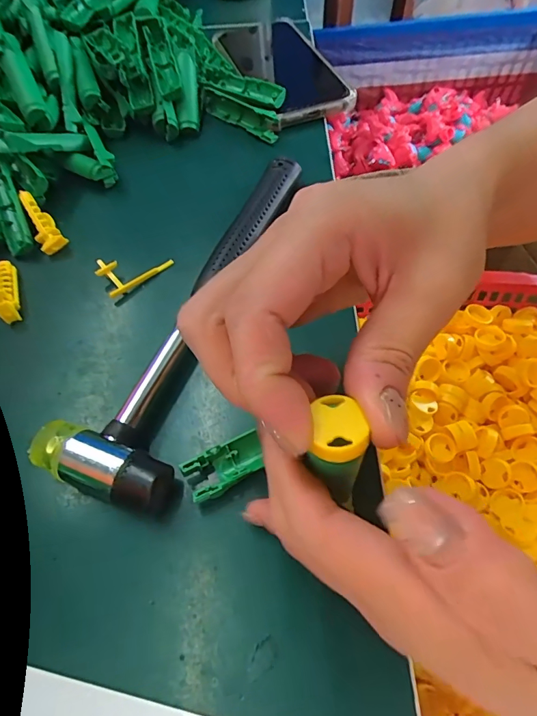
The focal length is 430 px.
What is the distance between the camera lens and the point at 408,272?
0.135 m

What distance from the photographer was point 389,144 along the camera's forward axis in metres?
0.959

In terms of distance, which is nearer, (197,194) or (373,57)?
(197,194)

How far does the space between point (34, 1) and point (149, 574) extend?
392 mm

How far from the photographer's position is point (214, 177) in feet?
1.064

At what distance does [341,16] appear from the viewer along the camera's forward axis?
1.109m

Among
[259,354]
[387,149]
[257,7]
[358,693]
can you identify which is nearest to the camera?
[259,354]

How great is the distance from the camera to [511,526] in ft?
0.808

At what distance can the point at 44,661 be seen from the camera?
16.4cm

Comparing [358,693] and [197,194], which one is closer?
[358,693]

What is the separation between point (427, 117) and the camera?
39.68 inches

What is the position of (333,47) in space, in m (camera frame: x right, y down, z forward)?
(0.156, -0.740, 1.020)

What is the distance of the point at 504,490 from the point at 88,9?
0.483 m

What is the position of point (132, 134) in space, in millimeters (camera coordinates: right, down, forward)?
(-107, -176, 338)

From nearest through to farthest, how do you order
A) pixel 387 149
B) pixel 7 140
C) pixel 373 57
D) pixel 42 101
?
pixel 7 140, pixel 42 101, pixel 387 149, pixel 373 57

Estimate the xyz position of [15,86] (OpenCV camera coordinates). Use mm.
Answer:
(-176, -188, 297)

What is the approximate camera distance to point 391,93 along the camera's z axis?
114.3 centimetres

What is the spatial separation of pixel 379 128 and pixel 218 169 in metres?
0.840

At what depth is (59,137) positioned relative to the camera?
0.300m

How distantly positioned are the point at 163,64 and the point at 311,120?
0.414ft

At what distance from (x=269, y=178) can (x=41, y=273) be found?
15.9 cm

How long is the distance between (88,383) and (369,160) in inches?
35.21

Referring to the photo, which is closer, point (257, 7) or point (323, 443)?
point (323, 443)
